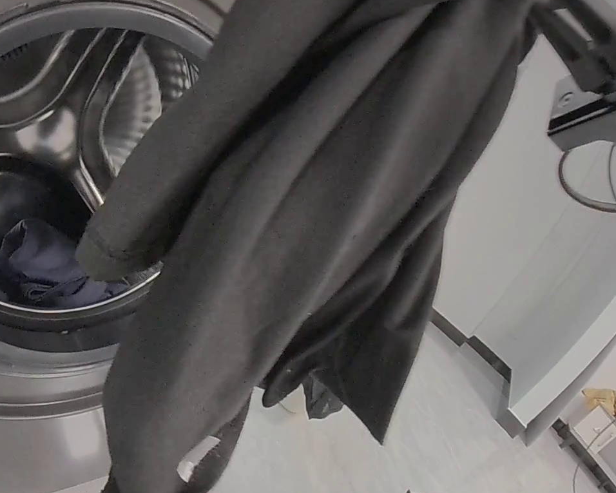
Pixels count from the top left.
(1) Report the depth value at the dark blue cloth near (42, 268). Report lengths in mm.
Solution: Roughly 333 millimeters from the viewpoint.
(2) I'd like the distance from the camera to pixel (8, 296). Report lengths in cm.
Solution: 32.1 centimeters or so.
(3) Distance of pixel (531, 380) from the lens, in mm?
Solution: Roughly 1639 millimeters from the viewpoint.
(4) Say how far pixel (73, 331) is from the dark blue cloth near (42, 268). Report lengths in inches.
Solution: ~4.2 inches
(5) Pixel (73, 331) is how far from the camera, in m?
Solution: About 0.297 meters from the camera.
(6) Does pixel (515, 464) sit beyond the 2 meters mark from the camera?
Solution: No.
